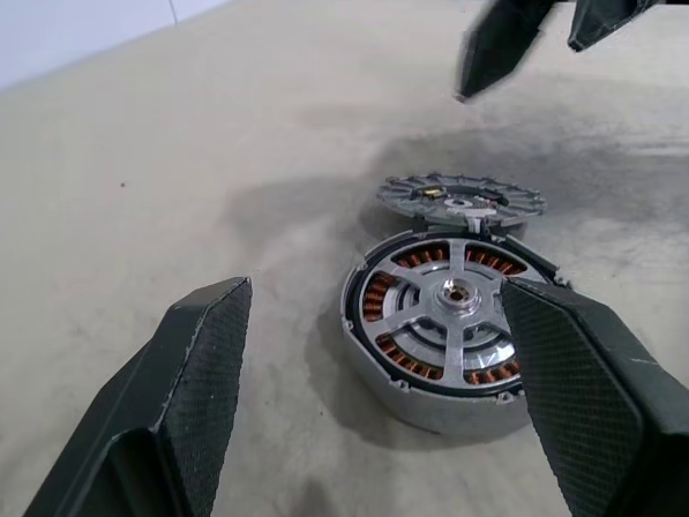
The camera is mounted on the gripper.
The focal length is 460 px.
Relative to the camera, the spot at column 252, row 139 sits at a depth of 369 mm.
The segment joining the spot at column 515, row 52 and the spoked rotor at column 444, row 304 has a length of 126 mm.
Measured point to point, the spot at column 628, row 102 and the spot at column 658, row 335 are 252 mm apart.
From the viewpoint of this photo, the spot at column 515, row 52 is 211 mm away.
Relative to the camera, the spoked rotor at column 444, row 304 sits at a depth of 174 mm.
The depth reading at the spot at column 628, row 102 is 365 mm.
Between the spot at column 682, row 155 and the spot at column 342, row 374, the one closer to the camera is the spot at column 342, row 374.
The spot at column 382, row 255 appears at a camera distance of 204 mm.
